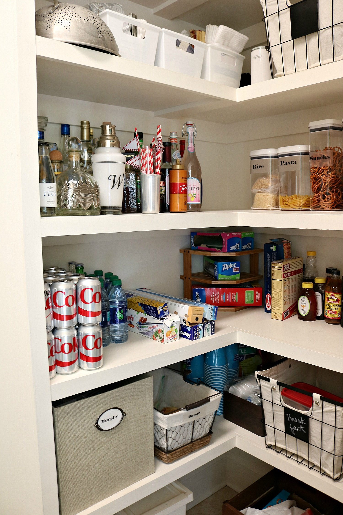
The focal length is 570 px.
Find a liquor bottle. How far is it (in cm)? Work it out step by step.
Pixel: (192, 170)
Edge pixels: (188, 121), (195, 210)
Size in pixels = sqrt((195 - 188)^2 + (210 - 121)^2) = 89 px
Physical size ≈ 26.5 cm
Distance from the camera = focal length * physical size / size in pixels = 570 * 26.5 / 89 = 169.7 cm
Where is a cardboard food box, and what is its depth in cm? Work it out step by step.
Pixel: (270, 257)
Edge pixels: (265, 311), (280, 238)
Size in pixels = sqrt((280 - 265)^2 + (311 - 238)^2) = 75 px
Physical size ≈ 24.6 cm
Distance from the camera = focal length * physical size / size in pixels = 570 * 24.6 / 75 = 187.0 cm
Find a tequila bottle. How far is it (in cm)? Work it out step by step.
Pixel: (77, 185)
Edge pixels: (71, 138), (80, 214)
Size in pixels = sqrt((80 - 71)^2 + (214 - 138)^2) = 77 px
Physical size ≈ 18.7 cm
Distance from the camera = focal length * physical size / size in pixels = 570 * 18.7 / 77 = 138.4 cm
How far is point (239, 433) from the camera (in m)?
1.722
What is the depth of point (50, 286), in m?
1.333
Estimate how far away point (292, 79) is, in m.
1.541
